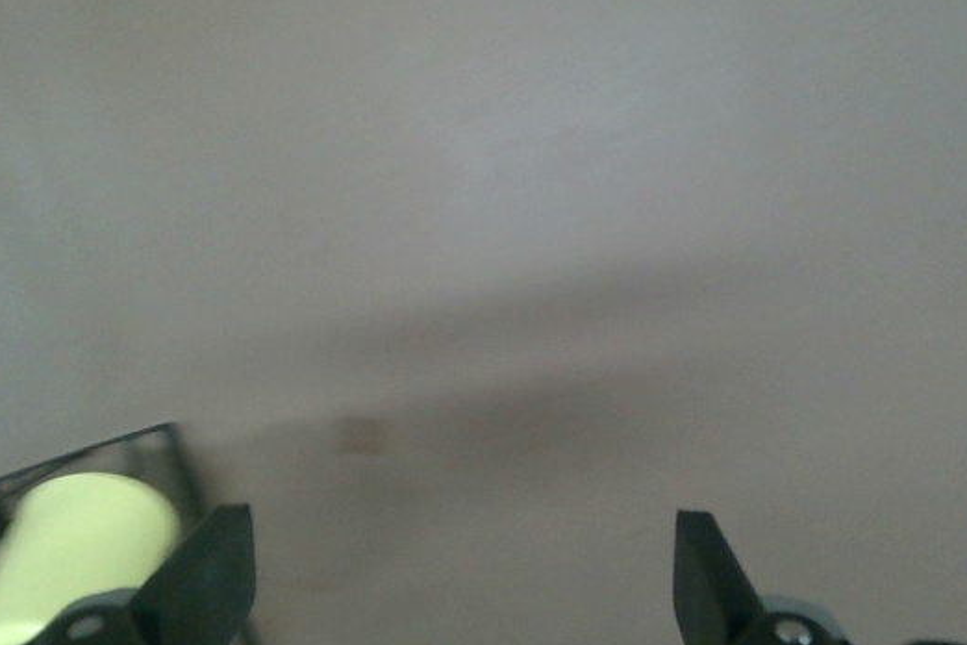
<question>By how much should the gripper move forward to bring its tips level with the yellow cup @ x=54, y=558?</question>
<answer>Close to 10.7 cm.</answer>
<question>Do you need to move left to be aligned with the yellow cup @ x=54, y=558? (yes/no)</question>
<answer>yes</answer>
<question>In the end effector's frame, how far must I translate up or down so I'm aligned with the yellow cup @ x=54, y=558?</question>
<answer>The gripper should go 6.7 cm down.</answer>
